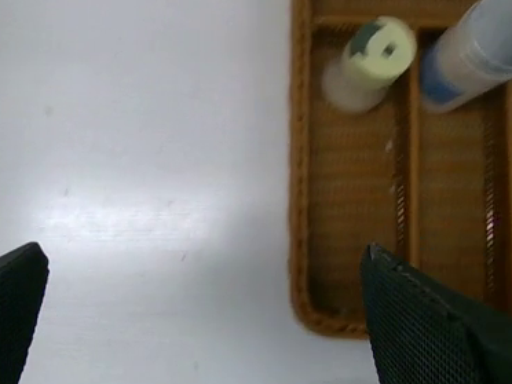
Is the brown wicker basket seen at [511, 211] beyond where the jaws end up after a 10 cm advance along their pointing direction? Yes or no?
yes
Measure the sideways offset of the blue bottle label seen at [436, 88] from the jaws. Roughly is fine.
18 cm right
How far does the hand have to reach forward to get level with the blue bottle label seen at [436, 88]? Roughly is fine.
about 27 cm
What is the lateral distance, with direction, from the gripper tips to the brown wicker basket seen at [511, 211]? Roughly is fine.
25 cm right
